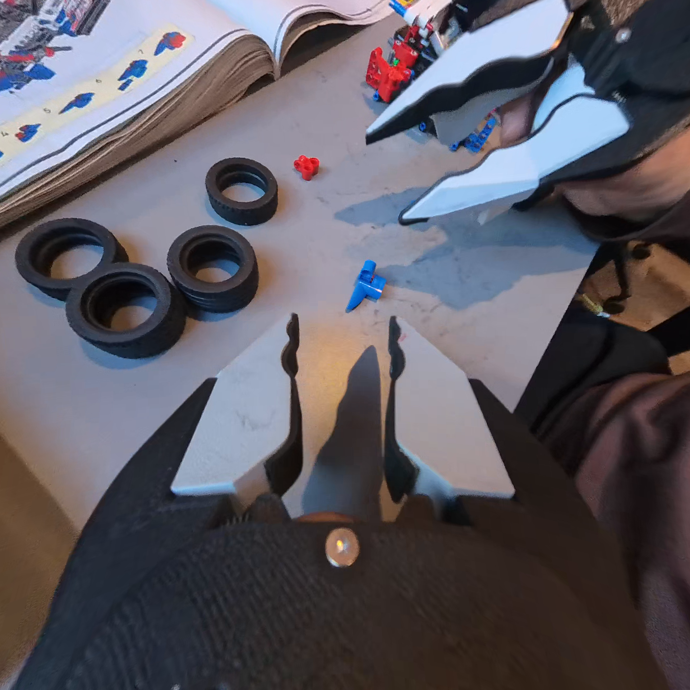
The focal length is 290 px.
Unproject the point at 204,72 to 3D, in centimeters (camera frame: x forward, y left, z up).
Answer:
(18.6, 9.0, 17.5)

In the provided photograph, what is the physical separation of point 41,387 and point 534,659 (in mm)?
192

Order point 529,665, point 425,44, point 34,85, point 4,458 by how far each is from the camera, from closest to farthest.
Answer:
point 529,665 < point 4,458 < point 34,85 < point 425,44

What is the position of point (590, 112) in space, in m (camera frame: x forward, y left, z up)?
(0.131, -0.111, 0.105)

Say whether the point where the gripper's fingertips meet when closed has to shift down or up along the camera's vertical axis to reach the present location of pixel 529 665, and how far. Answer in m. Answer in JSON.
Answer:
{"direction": "down", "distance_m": 0.058}

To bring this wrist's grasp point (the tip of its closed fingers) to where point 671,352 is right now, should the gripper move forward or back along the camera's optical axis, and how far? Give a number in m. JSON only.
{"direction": "forward", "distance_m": 0.240}

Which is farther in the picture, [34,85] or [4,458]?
[34,85]

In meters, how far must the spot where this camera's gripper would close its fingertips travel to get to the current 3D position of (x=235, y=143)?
0.16

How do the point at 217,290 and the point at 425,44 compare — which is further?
the point at 425,44

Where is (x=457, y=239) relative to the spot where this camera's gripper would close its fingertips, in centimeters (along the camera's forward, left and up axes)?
(6.5, -8.5, 6.4)

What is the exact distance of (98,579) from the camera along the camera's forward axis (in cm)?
4.9

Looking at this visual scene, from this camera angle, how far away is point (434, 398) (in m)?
0.09

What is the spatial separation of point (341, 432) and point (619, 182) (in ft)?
0.74

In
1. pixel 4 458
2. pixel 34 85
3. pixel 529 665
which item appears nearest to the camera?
pixel 529 665

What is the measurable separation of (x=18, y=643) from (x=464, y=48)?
312mm

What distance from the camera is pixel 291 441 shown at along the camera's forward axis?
0.07 meters

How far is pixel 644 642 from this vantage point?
0.04 meters

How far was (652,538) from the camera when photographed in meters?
0.16

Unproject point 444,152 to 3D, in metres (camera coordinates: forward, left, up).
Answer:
(0.248, -0.085, 0.165)

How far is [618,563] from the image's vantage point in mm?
169

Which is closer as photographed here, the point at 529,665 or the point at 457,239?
the point at 529,665

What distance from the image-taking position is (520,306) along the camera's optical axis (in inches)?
8.15

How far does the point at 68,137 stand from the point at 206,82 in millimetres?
91

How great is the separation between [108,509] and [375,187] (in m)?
0.23

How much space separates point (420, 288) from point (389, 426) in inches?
5.41

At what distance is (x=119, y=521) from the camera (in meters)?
0.06

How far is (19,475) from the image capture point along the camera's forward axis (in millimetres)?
121
